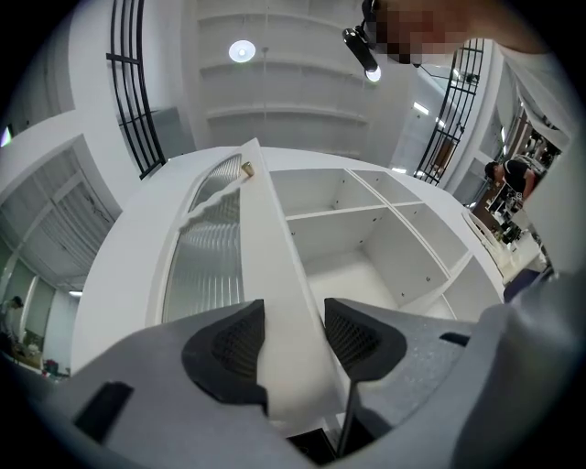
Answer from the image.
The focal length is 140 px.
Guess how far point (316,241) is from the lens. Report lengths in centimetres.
Seen from the camera, point (316,241) lies at a depth of 46 cm.
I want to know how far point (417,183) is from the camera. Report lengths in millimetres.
From the viewpoint of this photo, point (417,183) is 1315 mm away.
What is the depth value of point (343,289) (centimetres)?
Point (343,289) lies at roughly 47 cm from the camera.
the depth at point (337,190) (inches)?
In camera coordinates, point (337,190) has a depth of 28 in.
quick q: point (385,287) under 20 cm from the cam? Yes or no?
No
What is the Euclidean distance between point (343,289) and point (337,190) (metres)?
The Euclidean distance from point (343,289) to point (337,190) measures 0.51 m.
